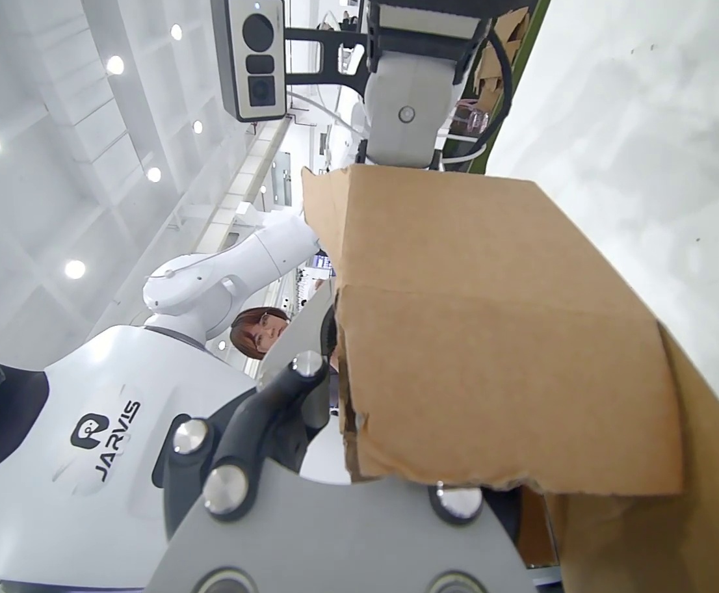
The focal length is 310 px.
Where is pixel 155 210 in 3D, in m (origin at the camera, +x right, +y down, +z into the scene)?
(-3.396, -1.406, 4.905)

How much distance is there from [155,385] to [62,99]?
512.4 centimetres

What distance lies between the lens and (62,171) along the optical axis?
3609 millimetres

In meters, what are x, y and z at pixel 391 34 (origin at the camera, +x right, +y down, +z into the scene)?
(0.014, -0.113, 0.123)

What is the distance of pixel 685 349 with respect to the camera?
0.670ft

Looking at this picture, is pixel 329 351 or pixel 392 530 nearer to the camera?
pixel 392 530

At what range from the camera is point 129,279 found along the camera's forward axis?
4464 millimetres

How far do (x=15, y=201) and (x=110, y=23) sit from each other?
2652 millimetres

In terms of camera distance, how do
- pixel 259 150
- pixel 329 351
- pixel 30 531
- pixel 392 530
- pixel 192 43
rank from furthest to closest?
pixel 259 150, pixel 192 43, pixel 30 531, pixel 329 351, pixel 392 530

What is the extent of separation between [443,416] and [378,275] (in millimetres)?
35

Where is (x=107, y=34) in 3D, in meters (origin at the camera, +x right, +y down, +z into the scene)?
(-3.410, -3.526, 3.611)

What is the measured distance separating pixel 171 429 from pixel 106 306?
5301mm

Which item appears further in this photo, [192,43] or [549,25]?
[192,43]

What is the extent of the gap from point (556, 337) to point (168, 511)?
0.301 ft

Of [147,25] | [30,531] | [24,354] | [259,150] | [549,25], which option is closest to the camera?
[30,531]

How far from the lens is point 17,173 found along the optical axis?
311.9 centimetres

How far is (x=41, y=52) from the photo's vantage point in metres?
2.944

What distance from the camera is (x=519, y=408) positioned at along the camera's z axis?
0.211ft

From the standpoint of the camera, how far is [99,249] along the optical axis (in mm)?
4161

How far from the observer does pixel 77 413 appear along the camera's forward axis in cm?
29.5

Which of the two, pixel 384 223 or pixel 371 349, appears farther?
pixel 384 223

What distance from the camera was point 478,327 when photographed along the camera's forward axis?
7.1cm

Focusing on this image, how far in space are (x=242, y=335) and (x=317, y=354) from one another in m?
1.140
